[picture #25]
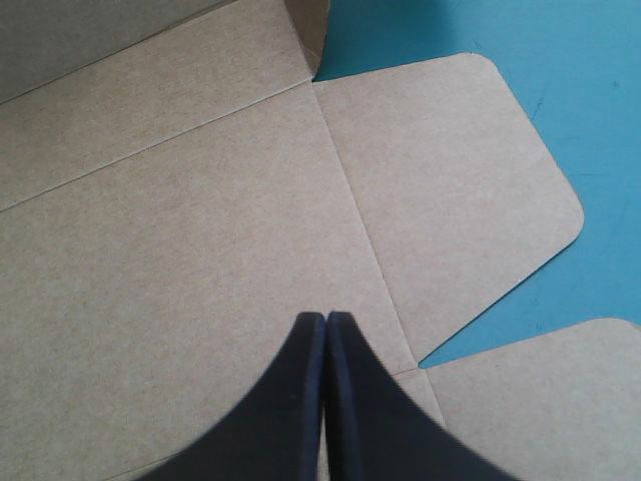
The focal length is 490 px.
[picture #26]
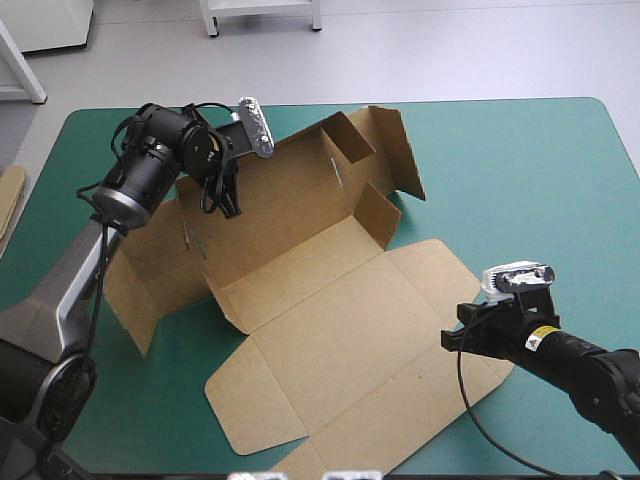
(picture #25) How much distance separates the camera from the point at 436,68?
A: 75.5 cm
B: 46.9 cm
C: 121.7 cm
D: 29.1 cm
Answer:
D
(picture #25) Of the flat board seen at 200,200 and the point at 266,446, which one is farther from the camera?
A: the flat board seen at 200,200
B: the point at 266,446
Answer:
A
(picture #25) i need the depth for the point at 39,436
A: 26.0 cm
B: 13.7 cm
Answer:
A
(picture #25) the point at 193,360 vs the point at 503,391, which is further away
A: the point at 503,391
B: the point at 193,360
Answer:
B
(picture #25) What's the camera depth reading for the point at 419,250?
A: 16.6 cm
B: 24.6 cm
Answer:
B
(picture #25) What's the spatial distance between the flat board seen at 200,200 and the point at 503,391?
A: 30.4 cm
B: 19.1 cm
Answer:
B
